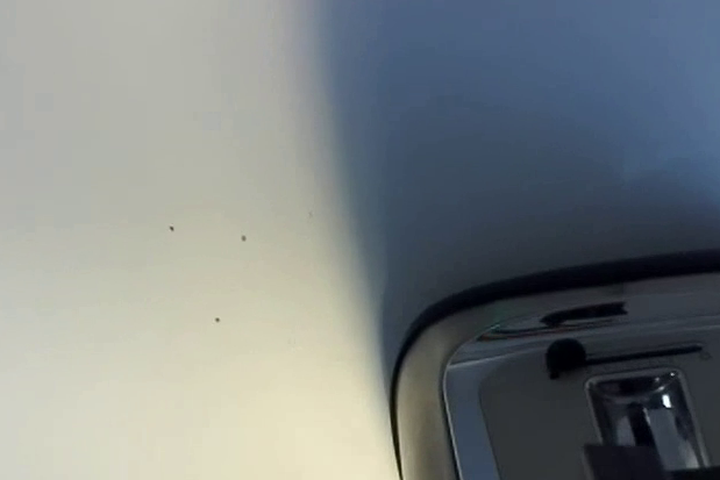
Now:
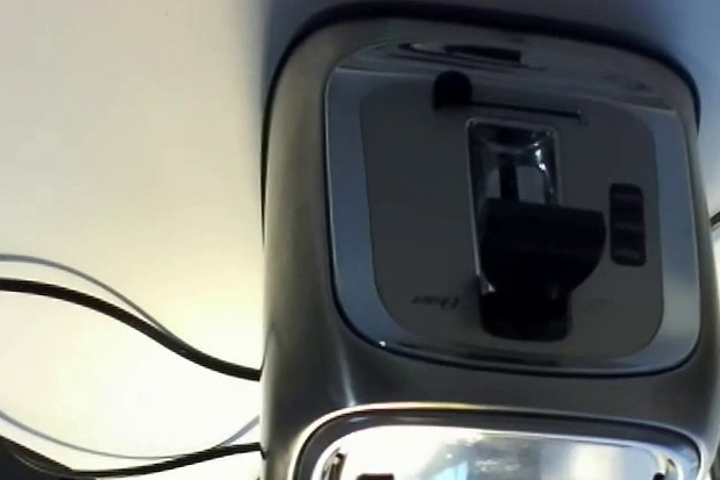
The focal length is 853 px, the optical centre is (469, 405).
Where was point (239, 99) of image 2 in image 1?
[365, 396]
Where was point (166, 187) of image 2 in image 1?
out of view
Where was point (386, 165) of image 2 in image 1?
[516, 449]
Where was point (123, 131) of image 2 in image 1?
[267, 448]
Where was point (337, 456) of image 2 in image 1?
out of view
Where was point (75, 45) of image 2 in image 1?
[214, 387]
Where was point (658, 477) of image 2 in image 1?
out of view
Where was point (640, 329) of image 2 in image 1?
out of view
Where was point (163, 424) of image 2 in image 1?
out of view
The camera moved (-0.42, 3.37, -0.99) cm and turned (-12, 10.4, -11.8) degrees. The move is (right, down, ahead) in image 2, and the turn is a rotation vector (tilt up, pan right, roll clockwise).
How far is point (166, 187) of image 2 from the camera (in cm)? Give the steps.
Same point in image 1: out of view, so can't triangulate
Depth ≈ 39.6 cm
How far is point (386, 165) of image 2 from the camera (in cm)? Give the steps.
Same point in image 1: (516, 449)
Lens distortion: small
Without the rotation = (516, 449) rotated by (12, -10.4, 11.8) degrees = (369, 262)
Parallax in y = 262 - 165 = 97 px
Pixels from centre = 262 - 405 = -143 px
Depth = (focal length * move down - pixels from centre * move ahead) / parallax = (853 * 3.37 - (-143) * (-0.99)) / 97 = (2874.61 - 141.57) / 97 = 2733.04 / 97 = 28.2 cm
